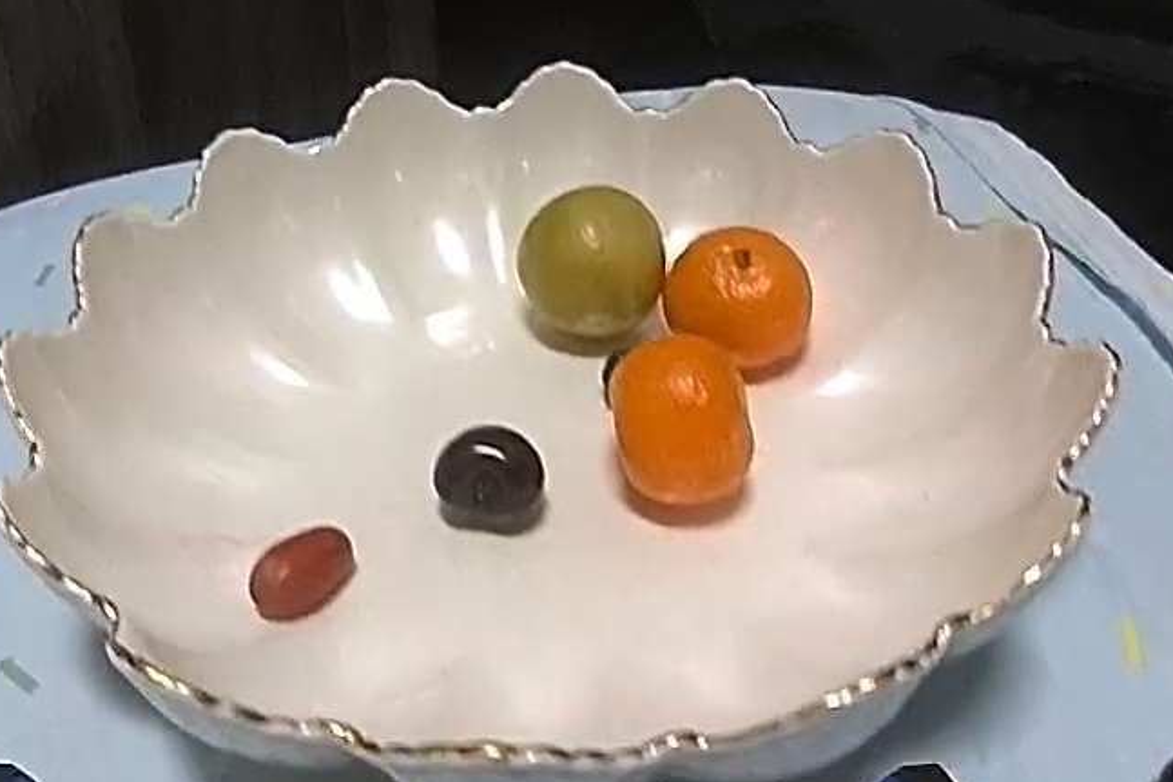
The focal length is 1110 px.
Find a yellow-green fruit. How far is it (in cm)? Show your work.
Pixel: (593, 256)
Edges: (591, 185), (591, 342)
Size in pixels = 342 - 185 = 157 px
Actual size ≈ 4.9 cm
Depth = focal length · actual size / size in pixels = 1110 · 4.9 / 157 = 34.6 cm
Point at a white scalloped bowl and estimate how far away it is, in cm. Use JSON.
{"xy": [261, 363], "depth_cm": 35.1}
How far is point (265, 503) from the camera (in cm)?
31.5
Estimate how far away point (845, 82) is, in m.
0.57
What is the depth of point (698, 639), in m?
0.27
